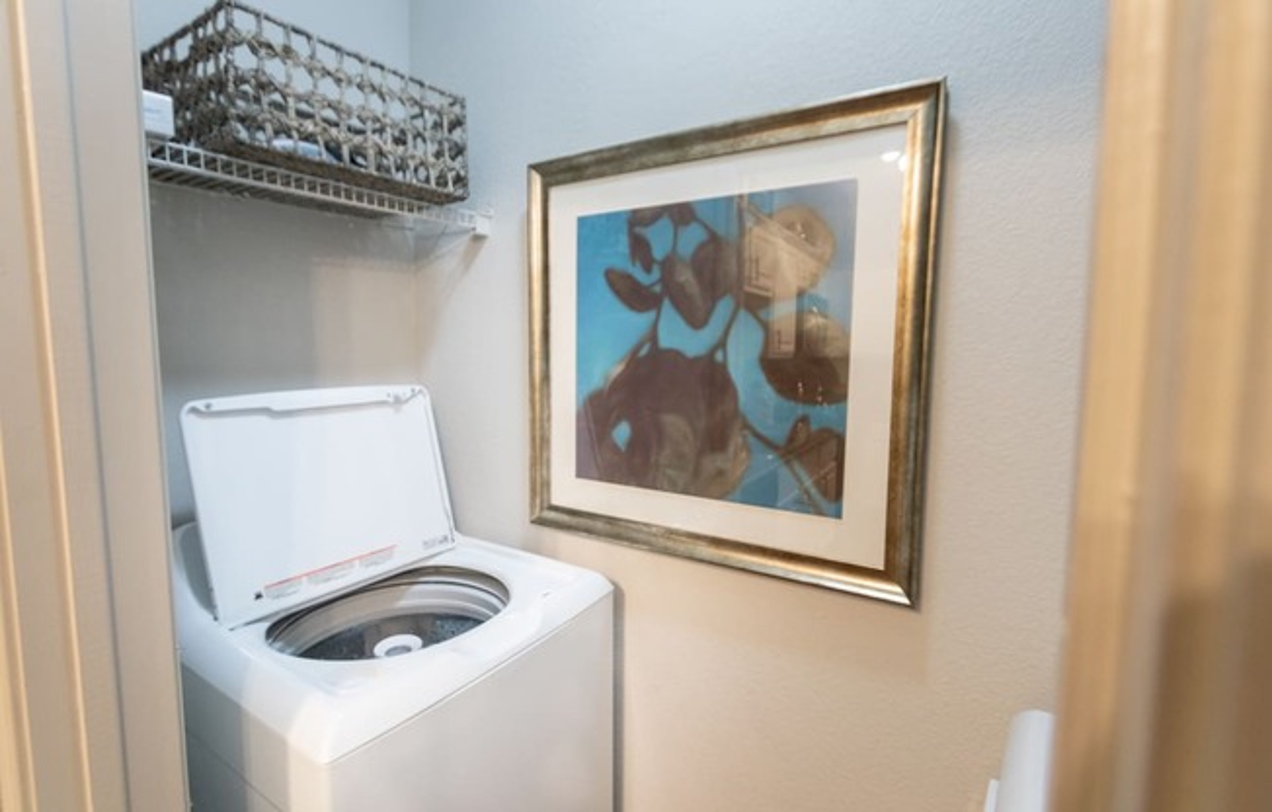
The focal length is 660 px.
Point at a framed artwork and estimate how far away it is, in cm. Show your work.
Pixel: (744, 338)
Edge pixels: (709, 561), (783, 112)
Size in the image = sqrt((783 - 709)**2 + (561 - 112)**2) = 455 px
Actual size ~ 79.4 cm
Depth = focal length * actual size / size in the image = 660 * 79.4 / 455 = 115.2 cm
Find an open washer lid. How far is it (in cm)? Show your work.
Pixel: (313, 492)
Edge pixels: (199, 526), (439, 457)
Size in the image = sqrt((439 - 199)**2 + (526 - 457)**2) = 250 px
Actual size ~ 48.4 cm
Depth = focal length * actual size / size in the image = 660 * 48.4 / 250 = 127.8 cm
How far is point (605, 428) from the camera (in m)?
1.33
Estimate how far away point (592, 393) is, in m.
1.34
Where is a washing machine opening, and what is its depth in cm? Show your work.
Pixel: (393, 615)
Edge pixels: (270, 643), (506, 590)
Size in the image = sqrt((506 - 270)**2 + (643 - 590)**2) = 242 px
Actual size ~ 49.9 cm
Depth = focal length * actual size / size in the image = 660 * 49.9 / 242 = 136.1 cm
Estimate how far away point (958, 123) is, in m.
0.99
